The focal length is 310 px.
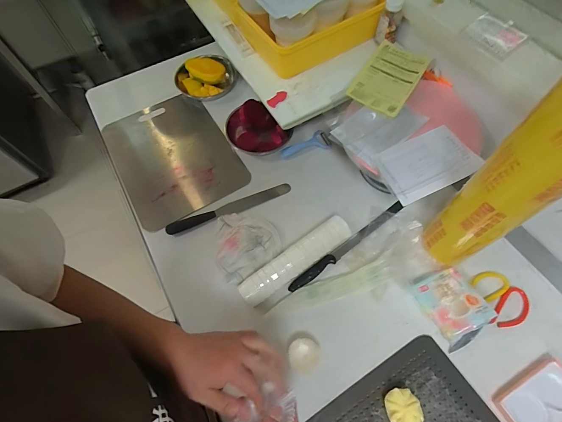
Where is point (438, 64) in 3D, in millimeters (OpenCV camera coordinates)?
(377, -351, 751)

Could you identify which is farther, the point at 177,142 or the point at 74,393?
the point at 177,142

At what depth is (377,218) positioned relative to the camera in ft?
2.487

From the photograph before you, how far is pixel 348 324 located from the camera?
66.4cm

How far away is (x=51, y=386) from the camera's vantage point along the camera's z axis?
0.787 feet

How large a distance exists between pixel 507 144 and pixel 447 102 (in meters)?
0.331

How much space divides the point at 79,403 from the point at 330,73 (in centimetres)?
78.4

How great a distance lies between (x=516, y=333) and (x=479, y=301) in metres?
0.118

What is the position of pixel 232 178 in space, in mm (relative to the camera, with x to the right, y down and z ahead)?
(-130, -89, 845)

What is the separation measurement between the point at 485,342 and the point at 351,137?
0.505m

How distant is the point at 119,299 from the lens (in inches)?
16.83

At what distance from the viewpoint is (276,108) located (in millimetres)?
737

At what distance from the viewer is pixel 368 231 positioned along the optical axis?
0.745 metres

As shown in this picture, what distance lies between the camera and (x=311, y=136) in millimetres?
884

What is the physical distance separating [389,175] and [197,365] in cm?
50.4

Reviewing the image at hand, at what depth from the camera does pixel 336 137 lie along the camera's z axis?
71.0cm

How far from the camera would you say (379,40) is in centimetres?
80.0

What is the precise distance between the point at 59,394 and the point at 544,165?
1.848 ft

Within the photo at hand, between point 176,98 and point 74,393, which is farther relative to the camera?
point 176,98

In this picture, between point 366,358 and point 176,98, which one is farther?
point 176,98

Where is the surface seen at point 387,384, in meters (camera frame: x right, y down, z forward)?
(0.204, 0.331, 0.597)

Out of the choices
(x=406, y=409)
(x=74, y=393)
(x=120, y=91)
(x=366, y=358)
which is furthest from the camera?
(x=120, y=91)

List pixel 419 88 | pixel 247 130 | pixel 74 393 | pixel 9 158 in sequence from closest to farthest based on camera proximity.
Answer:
pixel 74 393, pixel 419 88, pixel 247 130, pixel 9 158
